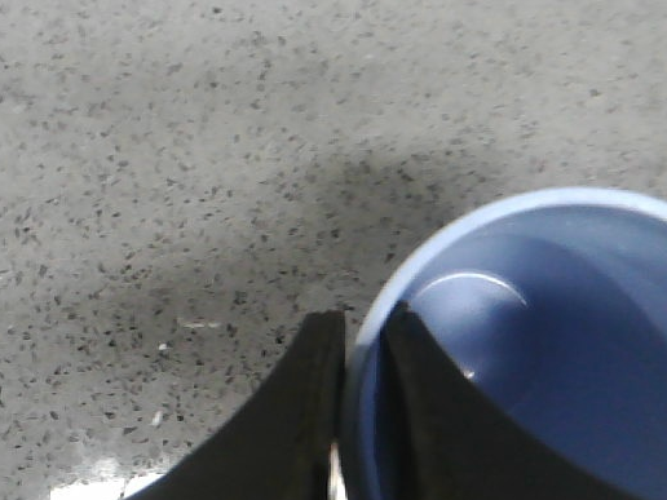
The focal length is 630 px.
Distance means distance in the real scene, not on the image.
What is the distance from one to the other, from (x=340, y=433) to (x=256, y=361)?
105 millimetres

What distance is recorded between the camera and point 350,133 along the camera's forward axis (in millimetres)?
219

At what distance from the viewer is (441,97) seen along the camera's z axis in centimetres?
22.4

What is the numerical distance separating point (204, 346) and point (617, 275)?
0.125 metres

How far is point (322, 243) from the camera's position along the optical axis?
214 millimetres

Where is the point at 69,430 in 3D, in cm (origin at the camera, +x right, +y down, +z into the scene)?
(-7.9, 5.4, 20.0)

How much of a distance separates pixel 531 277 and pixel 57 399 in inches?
5.71

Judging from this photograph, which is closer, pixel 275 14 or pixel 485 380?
pixel 485 380

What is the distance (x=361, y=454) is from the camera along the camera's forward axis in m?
0.106

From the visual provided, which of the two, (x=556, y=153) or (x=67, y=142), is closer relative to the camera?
(x=67, y=142)

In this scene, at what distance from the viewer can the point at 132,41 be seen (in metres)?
0.212

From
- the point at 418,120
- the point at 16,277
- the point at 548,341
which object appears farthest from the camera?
the point at 418,120

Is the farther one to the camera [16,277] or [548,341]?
[16,277]

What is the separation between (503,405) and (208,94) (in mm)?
136

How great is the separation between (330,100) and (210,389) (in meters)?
0.104

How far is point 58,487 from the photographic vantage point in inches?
7.80

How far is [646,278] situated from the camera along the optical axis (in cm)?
13.6

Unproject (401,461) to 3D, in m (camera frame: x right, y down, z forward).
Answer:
(0.009, 0.029, 0.090)

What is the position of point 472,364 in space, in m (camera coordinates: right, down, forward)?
(0.041, 0.034, 0.187)

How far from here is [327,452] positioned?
0.293 feet

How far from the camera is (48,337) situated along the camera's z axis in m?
0.201

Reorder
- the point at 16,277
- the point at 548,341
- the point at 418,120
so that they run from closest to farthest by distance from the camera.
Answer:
the point at 548,341
the point at 16,277
the point at 418,120

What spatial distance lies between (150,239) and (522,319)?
0.119 meters
